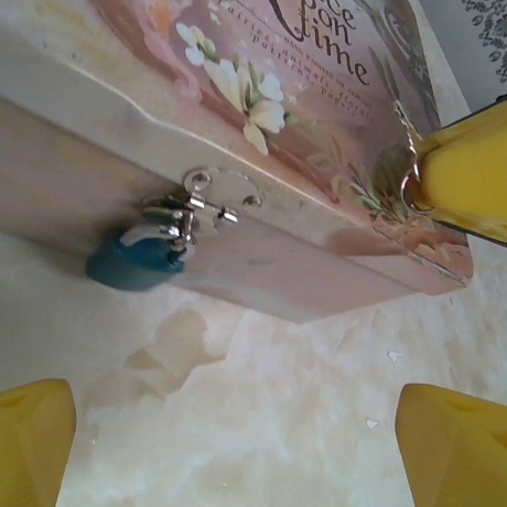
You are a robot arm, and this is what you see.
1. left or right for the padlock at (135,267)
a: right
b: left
b
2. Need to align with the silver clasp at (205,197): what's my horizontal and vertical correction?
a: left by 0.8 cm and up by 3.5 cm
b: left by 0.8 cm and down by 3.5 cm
a
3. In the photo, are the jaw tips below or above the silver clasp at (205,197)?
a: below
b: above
a
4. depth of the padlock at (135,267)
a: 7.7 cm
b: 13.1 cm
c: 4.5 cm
b
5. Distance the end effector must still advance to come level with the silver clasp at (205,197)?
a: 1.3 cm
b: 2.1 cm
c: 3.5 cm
c
